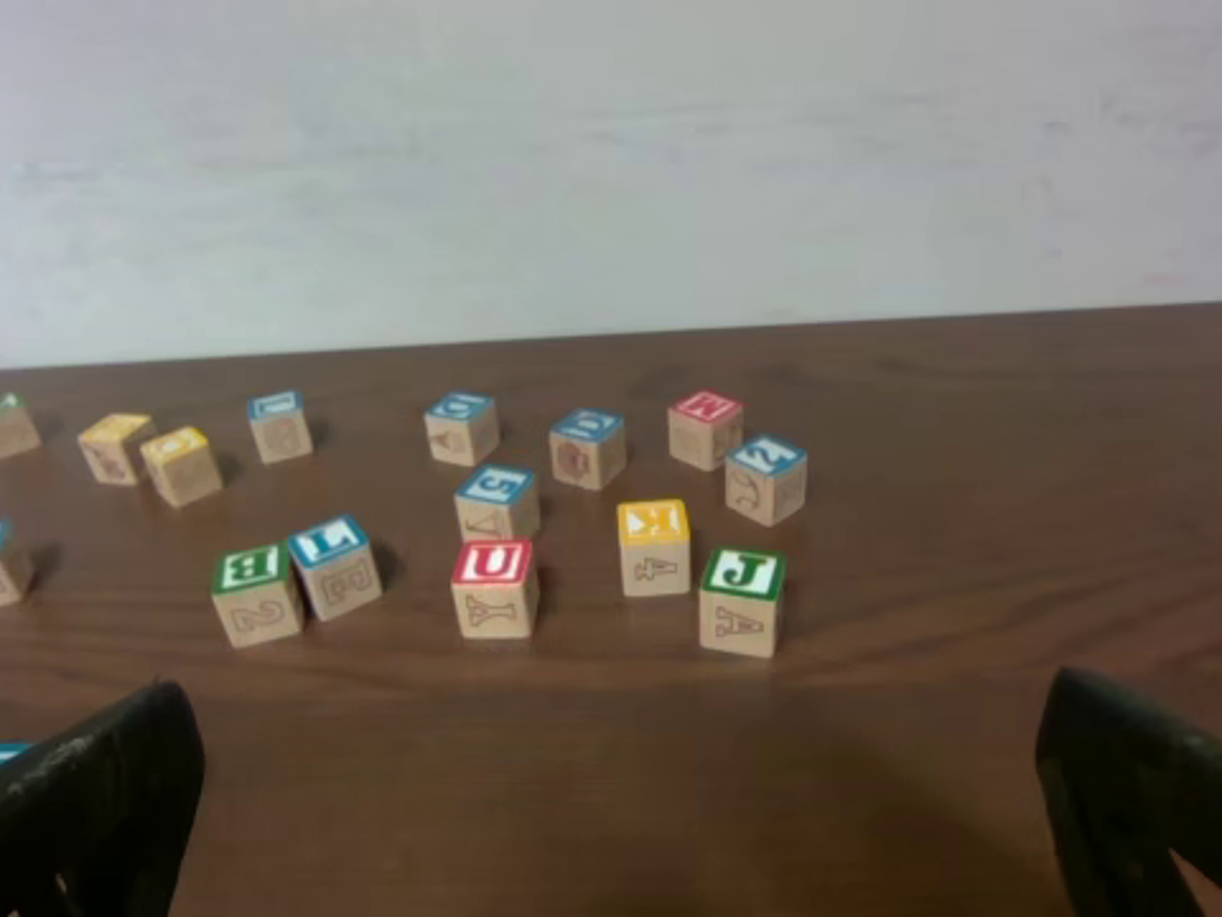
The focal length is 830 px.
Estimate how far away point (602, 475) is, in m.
0.437
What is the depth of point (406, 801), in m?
0.285
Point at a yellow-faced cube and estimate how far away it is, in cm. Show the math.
Location: (655, 538)
Opposite edges: (651, 503), (658, 595)
Size in the image = sqrt((658 - 651)^2 + (595 - 503)^2) = 92 px
Real size: about 4.0 cm
Distance = focal length * real size / size in the image = 830 * 4.0 / 92 = 36.1 cm
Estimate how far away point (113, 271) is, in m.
0.611
